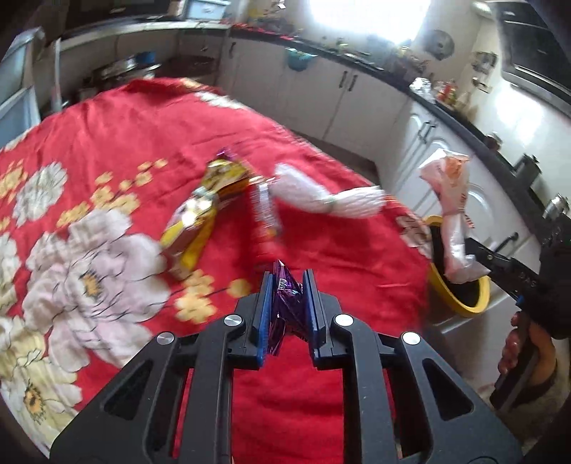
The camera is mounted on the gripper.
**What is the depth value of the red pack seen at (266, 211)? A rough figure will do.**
0.20m

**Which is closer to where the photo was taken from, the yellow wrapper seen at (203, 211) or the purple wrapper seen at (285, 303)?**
The purple wrapper

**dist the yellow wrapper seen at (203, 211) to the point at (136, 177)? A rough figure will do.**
0.11m

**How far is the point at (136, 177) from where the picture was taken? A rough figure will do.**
0.21m

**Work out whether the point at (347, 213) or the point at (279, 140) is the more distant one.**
The point at (279, 140)

